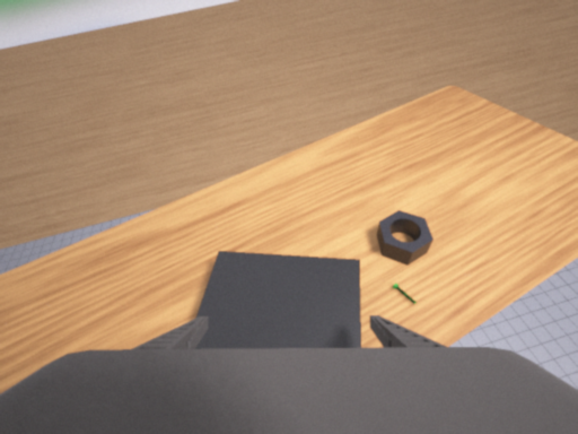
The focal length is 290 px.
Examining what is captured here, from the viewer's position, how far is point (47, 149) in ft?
6.272

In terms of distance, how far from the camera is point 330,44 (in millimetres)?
2520

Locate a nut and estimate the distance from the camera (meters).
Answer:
(409, 228), 0.257 meters

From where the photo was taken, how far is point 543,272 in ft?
0.748

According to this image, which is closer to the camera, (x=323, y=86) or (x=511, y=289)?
(x=511, y=289)

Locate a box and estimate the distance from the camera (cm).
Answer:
[281, 302], 20.7 cm

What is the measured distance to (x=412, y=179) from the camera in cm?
30.8

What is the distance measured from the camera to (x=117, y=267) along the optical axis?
0.275 metres

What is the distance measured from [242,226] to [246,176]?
7.4 centimetres

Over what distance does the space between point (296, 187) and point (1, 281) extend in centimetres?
30.2

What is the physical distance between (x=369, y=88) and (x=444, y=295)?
202.1cm

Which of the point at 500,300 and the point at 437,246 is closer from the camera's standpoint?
the point at 500,300

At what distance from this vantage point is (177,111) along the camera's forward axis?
2.055 m

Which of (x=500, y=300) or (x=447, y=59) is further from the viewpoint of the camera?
(x=447, y=59)

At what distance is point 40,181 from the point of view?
66.79 inches

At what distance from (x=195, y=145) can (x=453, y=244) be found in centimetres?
172.8

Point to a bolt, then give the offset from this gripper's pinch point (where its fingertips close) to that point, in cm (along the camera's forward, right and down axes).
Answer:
(401,291), offset (6.5, 8.8, -0.1)

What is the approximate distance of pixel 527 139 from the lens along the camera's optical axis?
32.8 centimetres

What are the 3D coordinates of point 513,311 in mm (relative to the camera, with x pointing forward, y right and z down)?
(213, 164, 69)

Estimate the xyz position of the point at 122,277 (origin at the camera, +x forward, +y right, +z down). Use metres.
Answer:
(0.268, -0.153, 0.056)
